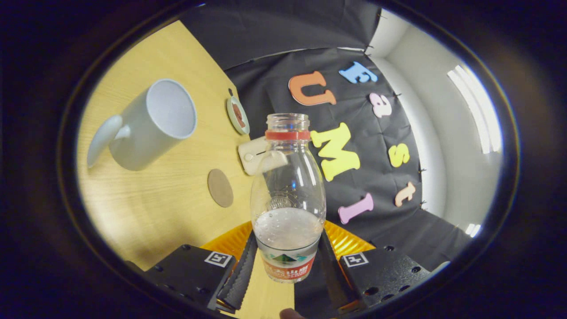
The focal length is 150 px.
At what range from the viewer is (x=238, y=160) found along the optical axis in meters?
0.481

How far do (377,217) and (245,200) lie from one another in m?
1.012

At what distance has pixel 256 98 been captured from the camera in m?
0.856

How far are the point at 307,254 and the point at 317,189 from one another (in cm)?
6.8

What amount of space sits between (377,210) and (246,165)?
1.005 meters

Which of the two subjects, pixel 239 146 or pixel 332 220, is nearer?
pixel 239 146

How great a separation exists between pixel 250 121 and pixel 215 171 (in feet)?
1.954

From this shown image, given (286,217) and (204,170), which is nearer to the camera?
(286,217)

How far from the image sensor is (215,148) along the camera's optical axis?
36.6 centimetres

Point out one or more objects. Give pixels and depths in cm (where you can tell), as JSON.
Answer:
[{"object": "round brown coaster", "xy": [220, 187], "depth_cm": 32.2}, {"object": "wooden table", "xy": [146, 208]}, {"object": "black cloth wall", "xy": [354, 177], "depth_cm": 86.7}, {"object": "white mug", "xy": [148, 124]}, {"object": "clear uncapped bottle", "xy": [287, 190]}, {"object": "yellow ribbed plate", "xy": [226, 242], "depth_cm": 9.0}]

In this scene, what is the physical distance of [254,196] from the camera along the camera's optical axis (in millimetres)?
103

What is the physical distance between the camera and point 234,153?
471 mm

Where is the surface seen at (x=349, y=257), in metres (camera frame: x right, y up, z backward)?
(0.040, -0.069, -0.062)

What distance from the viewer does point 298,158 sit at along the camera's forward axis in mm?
97

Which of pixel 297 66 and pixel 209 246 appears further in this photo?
pixel 297 66

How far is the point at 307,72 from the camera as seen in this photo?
35.45 inches

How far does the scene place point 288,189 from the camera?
0.093 metres

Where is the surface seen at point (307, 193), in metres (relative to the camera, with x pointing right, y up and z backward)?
(0.016, -0.026, -0.094)
